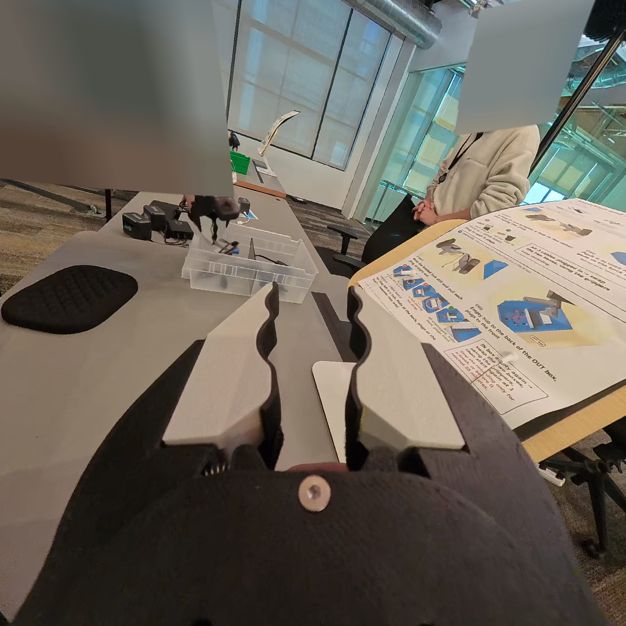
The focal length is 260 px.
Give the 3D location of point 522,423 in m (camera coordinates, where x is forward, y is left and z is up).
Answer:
(0.235, -0.187, -0.099)

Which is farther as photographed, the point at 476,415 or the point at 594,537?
the point at 594,537

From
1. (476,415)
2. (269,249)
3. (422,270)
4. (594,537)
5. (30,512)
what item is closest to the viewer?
(476,415)

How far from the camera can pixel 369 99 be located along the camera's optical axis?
4.564 m

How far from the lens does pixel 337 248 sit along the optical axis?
3570mm

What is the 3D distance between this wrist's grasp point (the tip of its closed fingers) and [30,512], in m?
0.334

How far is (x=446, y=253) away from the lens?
1.343ft

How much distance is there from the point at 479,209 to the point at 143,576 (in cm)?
140.1

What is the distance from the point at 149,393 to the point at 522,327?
1.185 ft

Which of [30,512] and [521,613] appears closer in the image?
[521,613]

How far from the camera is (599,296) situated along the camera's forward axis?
28.4 centimetres

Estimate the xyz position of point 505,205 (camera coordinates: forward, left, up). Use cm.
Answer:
(107.5, -78.9, 43.8)

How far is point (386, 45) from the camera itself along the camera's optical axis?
4214 millimetres

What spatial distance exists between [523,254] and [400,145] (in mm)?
5546

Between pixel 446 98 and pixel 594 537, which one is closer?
pixel 594 537

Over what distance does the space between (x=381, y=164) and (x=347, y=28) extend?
1.949m

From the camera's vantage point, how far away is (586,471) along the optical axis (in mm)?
1292

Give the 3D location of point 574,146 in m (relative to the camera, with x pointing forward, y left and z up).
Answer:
(3.998, -3.983, 2.539)

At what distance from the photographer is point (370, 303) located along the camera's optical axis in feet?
0.379

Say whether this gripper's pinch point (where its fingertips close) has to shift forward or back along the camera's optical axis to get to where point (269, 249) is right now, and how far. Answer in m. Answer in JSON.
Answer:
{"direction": "forward", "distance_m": 0.623}

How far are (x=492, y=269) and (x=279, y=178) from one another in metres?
5.198

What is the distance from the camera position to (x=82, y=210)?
2.200m

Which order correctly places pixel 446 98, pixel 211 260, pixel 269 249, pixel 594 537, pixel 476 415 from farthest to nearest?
pixel 446 98, pixel 594 537, pixel 269 249, pixel 211 260, pixel 476 415

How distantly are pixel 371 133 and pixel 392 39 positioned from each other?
4.101 feet

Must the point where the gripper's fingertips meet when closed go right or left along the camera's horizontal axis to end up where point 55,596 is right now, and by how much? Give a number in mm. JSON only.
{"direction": "left", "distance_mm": 40}

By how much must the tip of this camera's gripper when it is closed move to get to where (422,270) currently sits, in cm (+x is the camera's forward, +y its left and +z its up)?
(25.9, -17.2, 5.2)

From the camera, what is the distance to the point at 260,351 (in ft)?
0.299
